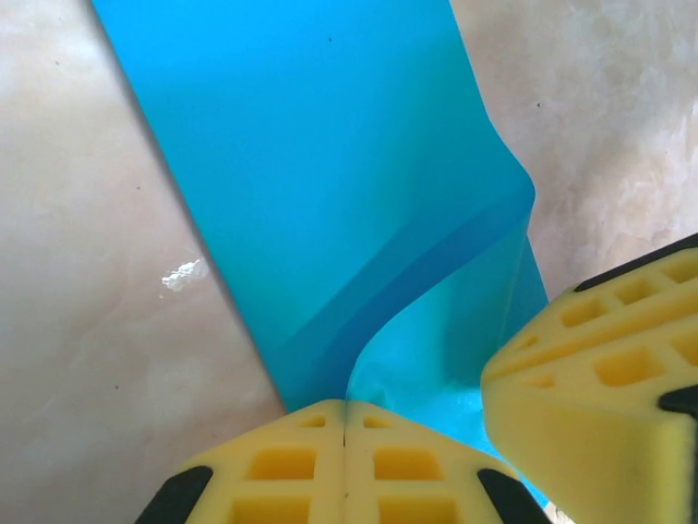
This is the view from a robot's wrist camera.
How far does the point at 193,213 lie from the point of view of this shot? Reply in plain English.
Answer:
About 8.4 cm from the camera.
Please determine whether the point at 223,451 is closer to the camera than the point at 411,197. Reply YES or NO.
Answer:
YES
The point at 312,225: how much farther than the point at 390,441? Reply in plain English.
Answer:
2.6 cm.
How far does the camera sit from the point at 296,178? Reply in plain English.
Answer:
Roughly 9.6 cm from the viewpoint.
